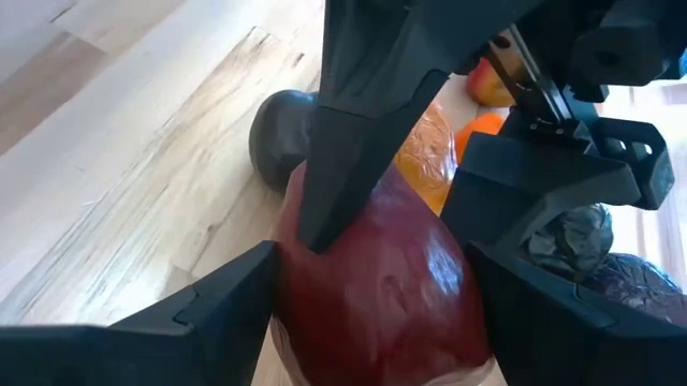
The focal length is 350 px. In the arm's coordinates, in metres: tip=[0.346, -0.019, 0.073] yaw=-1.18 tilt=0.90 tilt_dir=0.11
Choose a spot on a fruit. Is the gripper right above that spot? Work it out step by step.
Fruit: pixel (375, 280)
Where the gripper would land: (377, 257)
Error right in the image ≈ -0.011 m
Error up in the image ≈ -0.014 m
Image right, in the arm's axes = (cos(yaw), sin(yaw)) = (cos(-1.18), sin(-1.18)) = (0.381, -0.925)
Image up, in the arm's axes = (-sin(yaw), cos(yaw)) = (0.925, 0.381)
Move = error right × image right + error up × image up = -0.011 × (0.381, -0.925) + (-0.014) × (0.925, 0.381) = (-0.017, 0.005) m
Target = tip + move = (0.346, -0.019) + (-0.017, 0.005) = (0.329, -0.014) m
Distance to move = √((-0.017)² + 0.005²) = 0.018 m
Lined up (within 0.02 m)? 0.018 < 0.02, so yes
